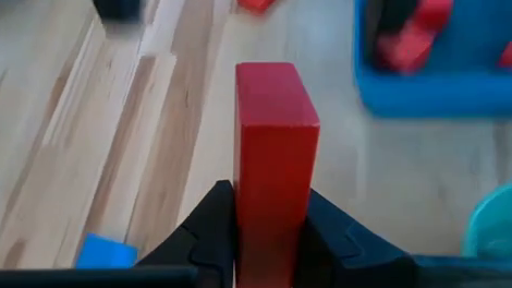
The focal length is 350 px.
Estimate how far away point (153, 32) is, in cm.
39.1
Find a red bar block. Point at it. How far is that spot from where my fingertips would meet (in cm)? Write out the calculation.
Where the fingertips would meet: at (256, 195), depth ~ 10.9 cm
Red bar block: at (277, 121), depth ~ 6.8 cm
Forward = object depth - fingertip depth = 6.8 - 10.9 = -4.1 cm
Right of the fingertips ~ 0.0 cm
Down from the fingertips ~ -2.1 cm
Straight-line distance = sqrt(forward**2 + right**2 + down**2) = sqrt((-4.1)**2 + 0.0**2 + (-2.1)**2) = 4.6 cm
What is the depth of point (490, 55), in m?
0.271
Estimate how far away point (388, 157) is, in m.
0.263
